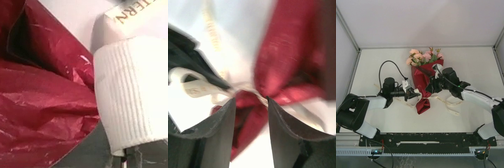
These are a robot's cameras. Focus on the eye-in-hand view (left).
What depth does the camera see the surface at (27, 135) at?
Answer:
19.3 cm
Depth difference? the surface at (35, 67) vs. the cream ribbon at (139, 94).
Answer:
14.0 cm
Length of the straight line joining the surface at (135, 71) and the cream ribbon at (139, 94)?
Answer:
0.6 cm
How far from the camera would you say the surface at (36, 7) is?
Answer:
24.2 cm
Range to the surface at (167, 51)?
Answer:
9.2 cm
